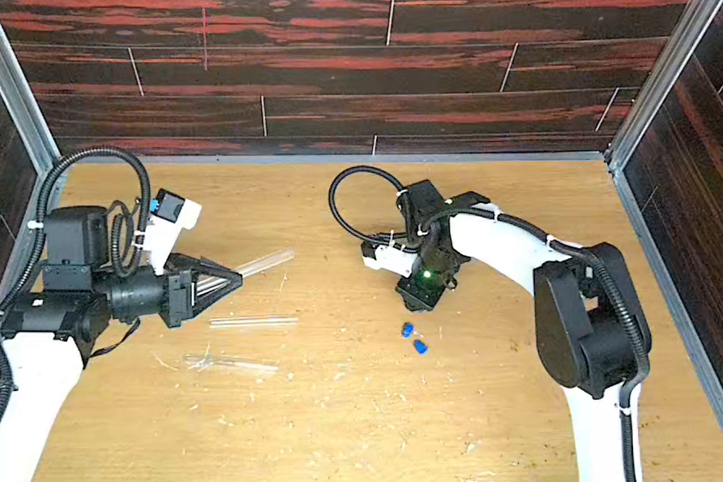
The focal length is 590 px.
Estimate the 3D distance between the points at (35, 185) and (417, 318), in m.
0.821
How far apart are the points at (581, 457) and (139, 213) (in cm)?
55.1
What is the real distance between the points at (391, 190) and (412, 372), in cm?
29.1
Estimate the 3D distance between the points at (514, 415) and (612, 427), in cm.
30.4
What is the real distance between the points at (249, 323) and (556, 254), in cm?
52.8
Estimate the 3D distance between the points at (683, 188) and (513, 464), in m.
0.578
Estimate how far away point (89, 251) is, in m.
0.617
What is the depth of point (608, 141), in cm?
123.6
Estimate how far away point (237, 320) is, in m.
0.984
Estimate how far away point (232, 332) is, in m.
0.982
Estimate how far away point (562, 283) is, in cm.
57.6
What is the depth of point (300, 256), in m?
1.058
